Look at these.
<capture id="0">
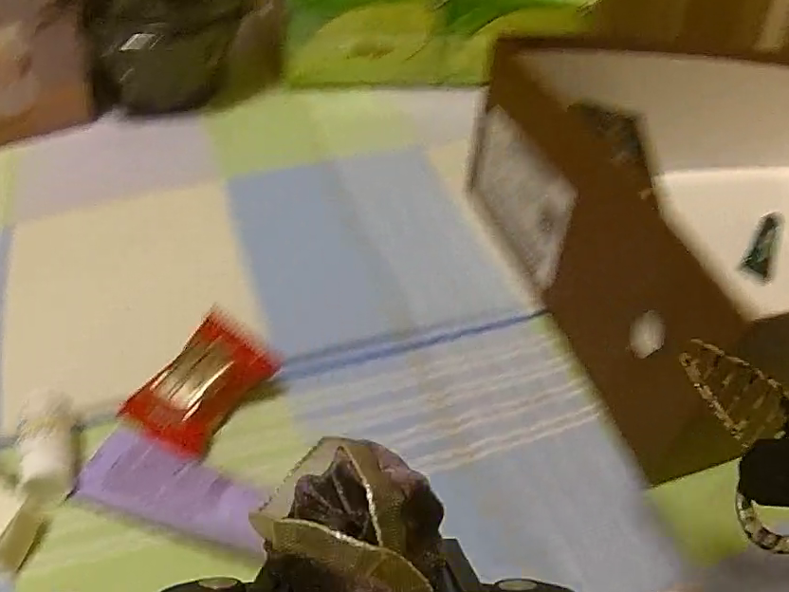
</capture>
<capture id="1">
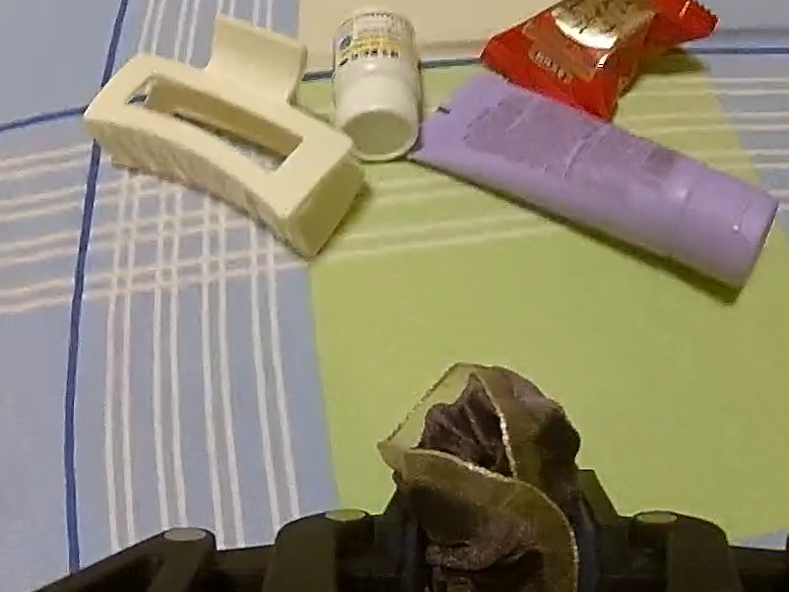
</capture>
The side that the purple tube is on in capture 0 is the left.
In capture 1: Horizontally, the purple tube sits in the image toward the right.
